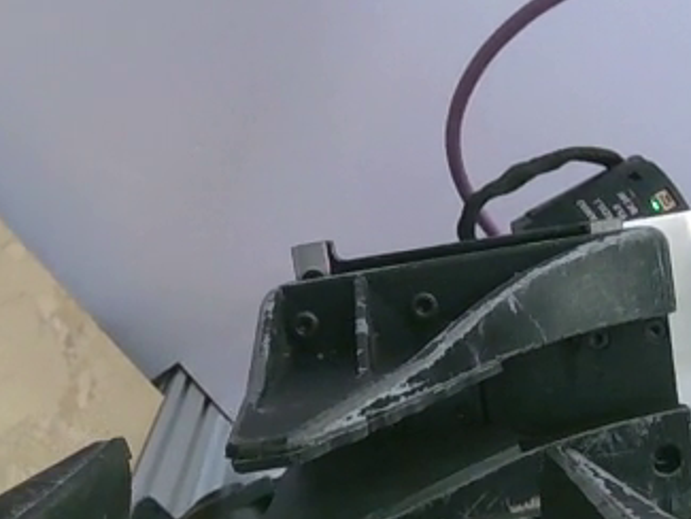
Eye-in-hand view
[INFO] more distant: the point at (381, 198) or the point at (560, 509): point at (381, 198)
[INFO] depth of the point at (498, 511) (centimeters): 18
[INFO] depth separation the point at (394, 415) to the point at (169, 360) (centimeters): 68
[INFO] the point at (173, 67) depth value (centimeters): 73
